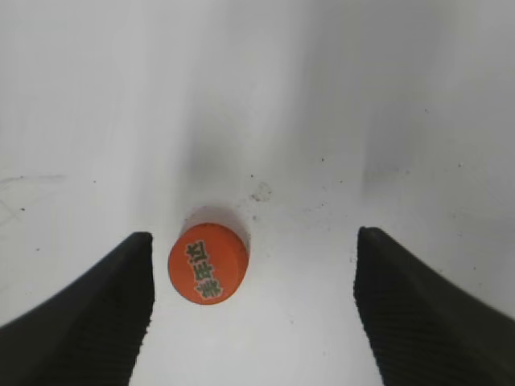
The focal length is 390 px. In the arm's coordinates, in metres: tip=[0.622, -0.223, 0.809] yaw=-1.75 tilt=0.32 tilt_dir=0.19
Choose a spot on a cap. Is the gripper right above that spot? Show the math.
Cap: at (208, 264)
Spot straight below the gripper: (264, 232)
Gap right in the image ≈ -0.021 m
Gap up in the image ≈ -0.011 m
Image right, in the arm's axes = (cos(yaw), sin(yaw)) = (cos(-1.75), sin(-1.75)) = (-0.178, -0.984)
Image up, in the arm's axes = (-sin(yaw), cos(yaw)) = (0.984, -0.178)
Move = gap right × image right + gap up × image up = -0.021 × (-0.178, -0.984) + (-0.011) × (0.984, -0.178) = (-0.007, 0.023) m
Goal = tip + move = (0.622, -0.223) + (-0.007, 0.023) = (0.615, -0.200) m
Length of the move = √((-0.007)² + 0.023²) = 0.024 m
Lined up (within 0.02 m)? 0.024 ≥ 0.02, so no
